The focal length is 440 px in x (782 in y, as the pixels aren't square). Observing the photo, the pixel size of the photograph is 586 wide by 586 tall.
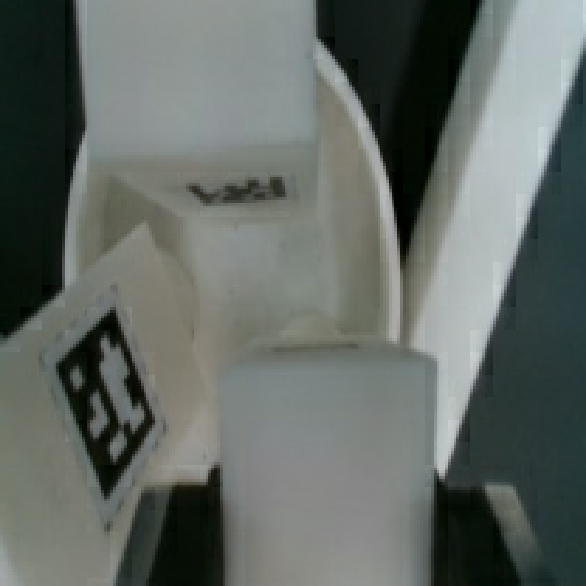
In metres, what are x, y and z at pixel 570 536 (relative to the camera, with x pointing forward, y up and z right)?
(0.175, -0.054, 0.108)

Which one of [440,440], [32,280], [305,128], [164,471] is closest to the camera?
[305,128]

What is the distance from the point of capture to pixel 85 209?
0.14 m

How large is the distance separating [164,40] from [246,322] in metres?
0.09

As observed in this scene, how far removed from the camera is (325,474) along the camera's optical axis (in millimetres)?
76

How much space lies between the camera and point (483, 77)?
13.3 cm

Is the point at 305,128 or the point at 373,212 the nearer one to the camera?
the point at 305,128

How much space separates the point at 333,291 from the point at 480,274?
4.8 centimetres

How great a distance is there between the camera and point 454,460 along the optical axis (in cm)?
17.1

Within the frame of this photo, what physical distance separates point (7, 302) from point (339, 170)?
0.12 metres

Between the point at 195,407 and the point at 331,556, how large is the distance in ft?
0.22

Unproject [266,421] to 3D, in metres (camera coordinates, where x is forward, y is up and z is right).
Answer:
(0.076, -0.012, -0.005)

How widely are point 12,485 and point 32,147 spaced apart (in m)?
0.10

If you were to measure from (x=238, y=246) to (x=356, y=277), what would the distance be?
4.2cm

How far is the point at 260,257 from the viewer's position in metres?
0.16

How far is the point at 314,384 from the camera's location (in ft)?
0.25

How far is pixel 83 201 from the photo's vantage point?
0.14 metres

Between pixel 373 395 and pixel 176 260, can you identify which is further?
pixel 176 260

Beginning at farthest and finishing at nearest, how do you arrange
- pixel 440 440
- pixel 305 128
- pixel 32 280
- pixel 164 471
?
pixel 32 280 > pixel 440 440 > pixel 164 471 > pixel 305 128

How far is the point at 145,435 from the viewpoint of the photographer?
113 mm

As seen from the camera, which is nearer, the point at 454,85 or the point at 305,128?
the point at 305,128

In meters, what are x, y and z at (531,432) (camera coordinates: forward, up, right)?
(0.170, -0.030, 0.090)

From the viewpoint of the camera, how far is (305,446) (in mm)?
76
